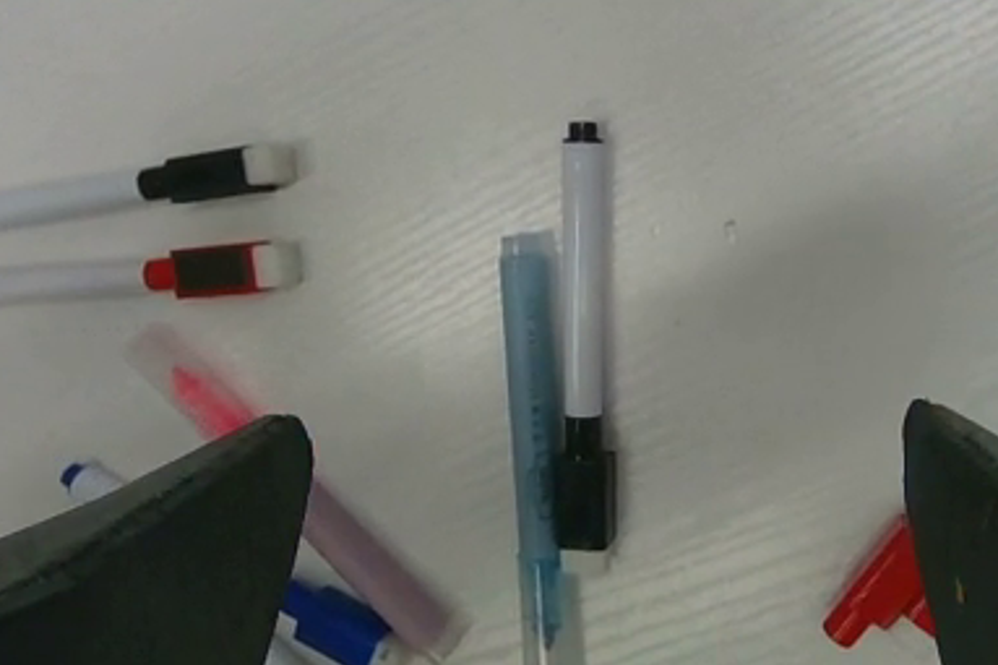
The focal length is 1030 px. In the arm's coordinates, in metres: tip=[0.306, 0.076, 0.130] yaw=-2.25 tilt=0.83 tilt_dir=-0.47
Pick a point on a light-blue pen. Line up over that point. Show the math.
Light-blue pen: pixel (525, 254)
Spot straight below the gripper: (712, 354)
Gap right in the picture ≈ -0.044 m
Gap up in the picture ≈ 0.025 m
Picture right, in the arm's axes = (cos(yaw), sin(yaw)) = (cos(-2.25), sin(-2.25)) = (-0.628, -0.778)
Picture up, in the arm's axes = (-sin(yaw), cos(yaw)) = (0.778, -0.628)
Move = gap right · picture right + gap up · picture up = -0.044 · (-0.628, -0.778) + 0.025 · (0.778, -0.628) = (0.047, 0.019) m
Target = tip + move = (0.306, 0.076) + (0.047, 0.019) = (0.353, 0.095) m
Length of the move = √(0.047² + 0.019²) = 0.051 m
Lined up before the move (within 0.02 m)? 0.051 ≥ 0.02, so no
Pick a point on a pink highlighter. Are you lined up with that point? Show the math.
Pink highlighter: pixel (420, 619)
Spot straight below the gripper: (712, 354)
Gap right in the picture ≈ -0.077 m
Gap up in the picture ≈ -0.071 m
Picture right, in the arm's axes = (cos(yaw), sin(yaw)) = (cos(-2.25), sin(-2.25)) = (-0.628, -0.778)
Picture up, in the arm's axes = (-sin(yaw), cos(yaw)) = (0.778, -0.628)
Move = gap right · picture right + gap up · picture up = -0.077 · (-0.628, -0.778) + (-0.071) · (0.778, -0.628) = (-0.007, 0.104) m
Target = tip + move = (0.306, 0.076) + (-0.007, 0.104) = (0.299, 0.180) m
Length of the move = √((-0.007)² + 0.104²) = 0.104 m
Lined up (within 0.02 m)? 0.104 ≥ 0.02, so no
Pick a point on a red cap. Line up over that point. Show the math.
Red cap: pixel (884, 593)
Spot straight below the gripper: (712, 354)
Gap right in the picture ≈ 0.042 m
Gap up in the picture ≈ -0.055 m
Picture right, in the arm's axes = (cos(yaw), sin(yaw)) = (cos(-2.25), sin(-2.25)) = (-0.628, -0.778)
Picture up, in the arm's axes = (-sin(yaw), cos(yaw)) = (0.778, -0.628)
Move = gap right · picture right + gap up · picture up = 0.042 · (-0.628, -0.778) + (-0.055) · (0.778, -0.628) = (-0.069, 0.002) m
Target = tip + move = (0.306, 0.076) + (-0.069, 0.002) = (0.237, 0.078) m
Length of the move = √((-0.069)² + 0.002²) = 0.069 m
Lined up before the move (within 0.02 m)? 0.069 ≥ 0.02, so no
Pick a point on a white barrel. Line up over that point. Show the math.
White barrel: pixel (102, 191)
Spot straight below the gripper: (712, 354)
Gap right in the picture ≈ -0.161 m
Gap up in the picture ≈ 0.041 m
Picture right, in the arm's axes = (cos(yaw), sin(yaw)) = (cos(-2.25), sin(-2.25)) = (-0.628, -0.778)
Picture up, in the arm's axes = (-sin(yaw), cos(yaw)) = (0.778, -0.628)
Move = gap right · picture right + gap up · picture up = -0.161 · (-0.628, -0.778) + 0.041 · (0.778, -0.628) = (0.133, 0.100) m
Target = tip + move = (0.306, 0.076) + (0.133, 0.100) = (0.439, 0.176) m
Length of the move = √(0.133² + 0.100²) = 0.166 m
Lined up before the move (within 0.02 m)? 0.166 ≥ 0.02, so no
